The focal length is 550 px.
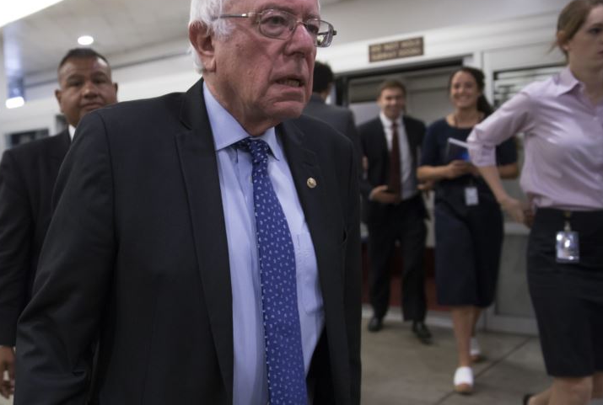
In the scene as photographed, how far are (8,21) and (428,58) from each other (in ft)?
18.9

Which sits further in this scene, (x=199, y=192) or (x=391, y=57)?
(x=391, y=57)

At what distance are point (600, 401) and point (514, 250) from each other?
2.07m

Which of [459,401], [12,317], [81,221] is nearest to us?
[81,221]

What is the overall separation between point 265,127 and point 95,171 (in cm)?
41

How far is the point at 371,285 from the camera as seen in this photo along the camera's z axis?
520 cm

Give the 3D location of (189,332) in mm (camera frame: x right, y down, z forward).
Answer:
(-224, 259, 1087)

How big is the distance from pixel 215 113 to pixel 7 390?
66.6 inches

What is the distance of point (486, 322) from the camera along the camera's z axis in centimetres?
529

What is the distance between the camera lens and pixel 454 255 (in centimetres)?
401

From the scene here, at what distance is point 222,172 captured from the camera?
4.09ft

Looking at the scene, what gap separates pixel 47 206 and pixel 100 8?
19.2ft

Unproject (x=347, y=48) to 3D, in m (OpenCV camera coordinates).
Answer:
(0.47, -1.61, 5.84)

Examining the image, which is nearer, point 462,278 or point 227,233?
point 227,233

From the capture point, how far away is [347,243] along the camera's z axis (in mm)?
1500

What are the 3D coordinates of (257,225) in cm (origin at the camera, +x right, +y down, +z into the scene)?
(-10, 5, 122)

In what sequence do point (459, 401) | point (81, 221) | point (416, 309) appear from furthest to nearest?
point (416, 309)
point (459, 401)
point (81, 221)

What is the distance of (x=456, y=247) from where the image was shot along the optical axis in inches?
158

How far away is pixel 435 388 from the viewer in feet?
12.8

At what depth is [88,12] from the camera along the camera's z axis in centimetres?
716

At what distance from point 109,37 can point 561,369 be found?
822 centimetres

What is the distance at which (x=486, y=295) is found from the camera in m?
4.01

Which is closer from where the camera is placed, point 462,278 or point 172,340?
point 172,340
